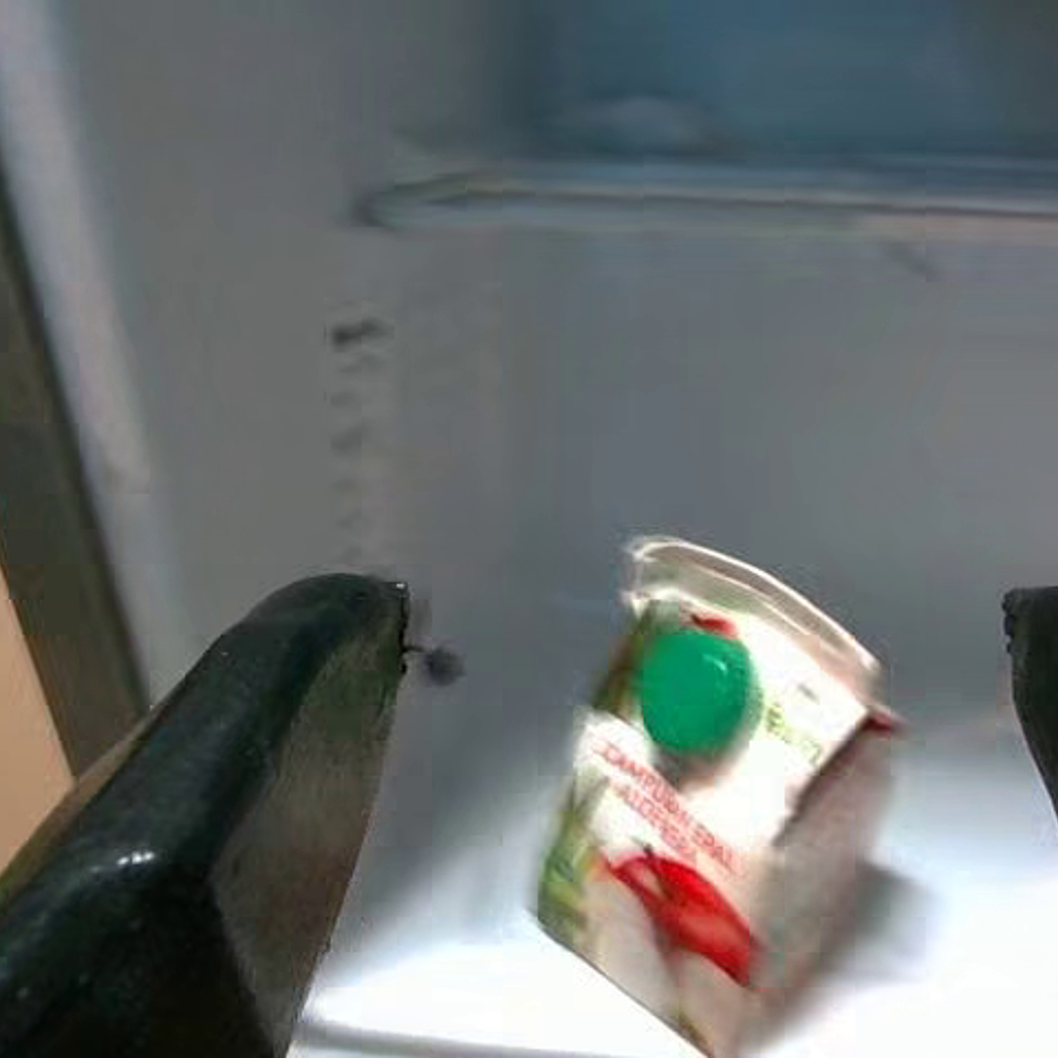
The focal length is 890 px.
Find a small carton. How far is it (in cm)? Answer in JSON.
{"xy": [728, 772], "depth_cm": 19.4}
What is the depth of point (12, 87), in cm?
12.6
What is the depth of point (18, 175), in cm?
13.1
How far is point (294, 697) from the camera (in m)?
0.070
